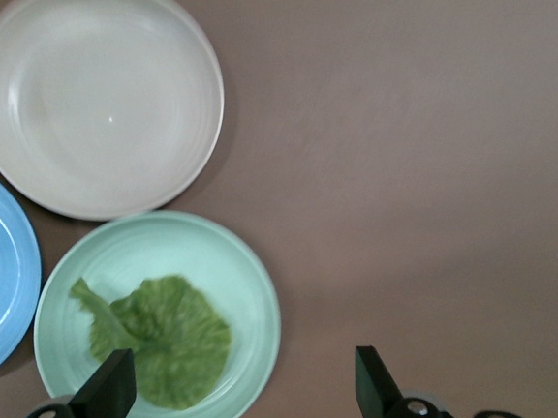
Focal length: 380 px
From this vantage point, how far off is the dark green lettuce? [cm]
31.5 centimetres

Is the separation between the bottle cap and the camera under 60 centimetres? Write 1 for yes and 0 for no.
I don't see a bottle cap.

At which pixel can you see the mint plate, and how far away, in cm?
(250, 294), 32.0 centimetres

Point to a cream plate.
(95, 100)

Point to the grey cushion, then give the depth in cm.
I don't see any grey cushion in this image.

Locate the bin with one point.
I don't see any bin in this image.

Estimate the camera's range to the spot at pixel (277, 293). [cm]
34.6 centimetres

